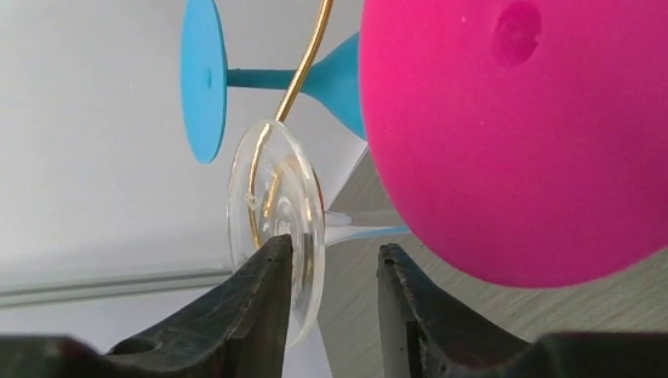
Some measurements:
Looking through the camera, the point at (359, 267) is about 0.813 metres away.
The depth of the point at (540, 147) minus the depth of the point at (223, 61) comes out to -0.131 metres.
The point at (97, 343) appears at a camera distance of 0.879 metres.
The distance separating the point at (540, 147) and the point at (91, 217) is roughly 0.796 metres.
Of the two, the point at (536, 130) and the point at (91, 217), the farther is the point at (91, 217).
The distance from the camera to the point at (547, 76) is 0.072 metres.
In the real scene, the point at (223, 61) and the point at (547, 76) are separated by 0.154 metres, point to point.
